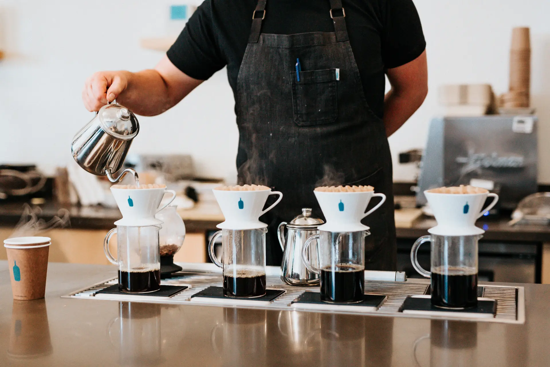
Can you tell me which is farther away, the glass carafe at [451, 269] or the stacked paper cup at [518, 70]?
the stacked paper cup

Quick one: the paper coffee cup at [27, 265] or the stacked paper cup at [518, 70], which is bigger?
the stacked paper cup

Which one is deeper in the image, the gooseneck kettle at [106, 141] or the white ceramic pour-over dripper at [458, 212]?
the gooseneck kettle

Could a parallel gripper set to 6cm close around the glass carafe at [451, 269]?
no

